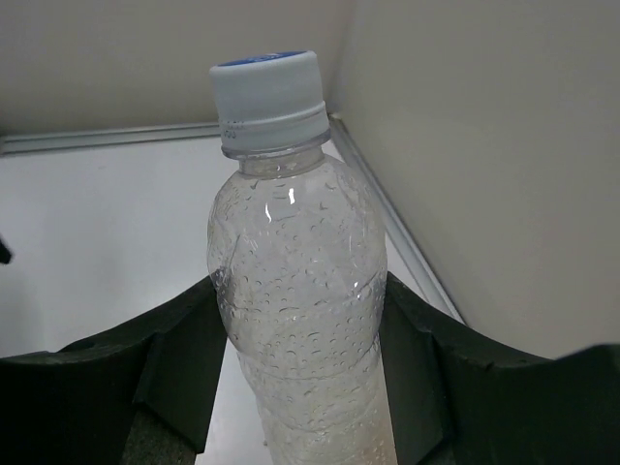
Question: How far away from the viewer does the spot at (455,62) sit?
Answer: 22.0 inches.

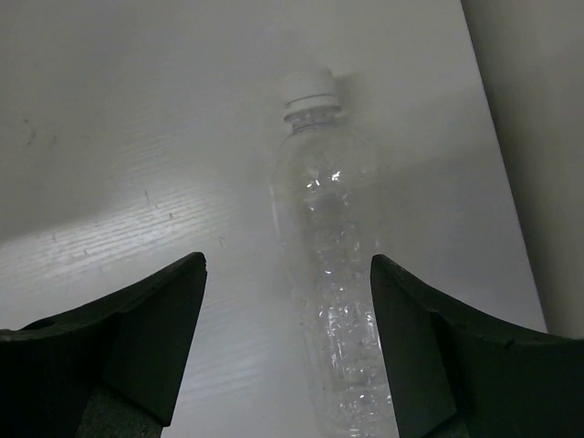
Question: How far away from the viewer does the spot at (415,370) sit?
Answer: 3.6 inches.

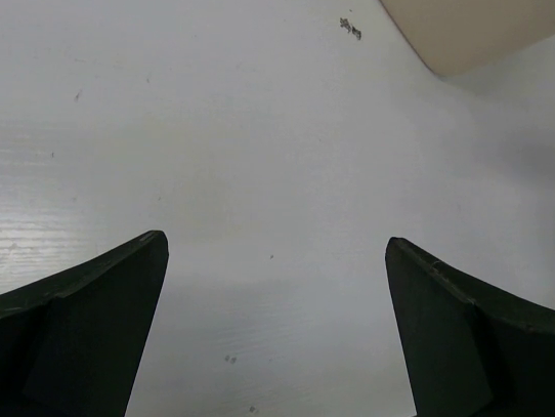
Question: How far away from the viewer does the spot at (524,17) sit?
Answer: 14.0 inches.

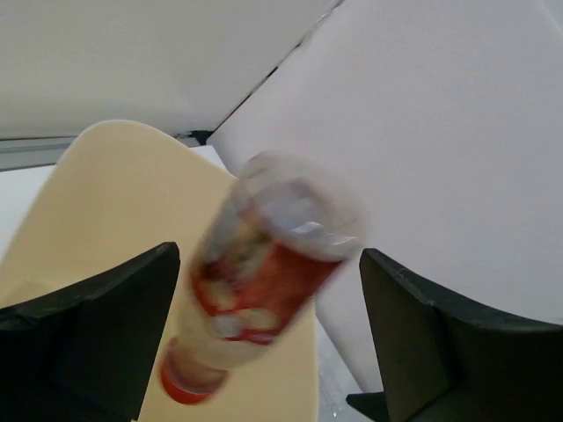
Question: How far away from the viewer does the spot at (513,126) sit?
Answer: 18.8 inches.

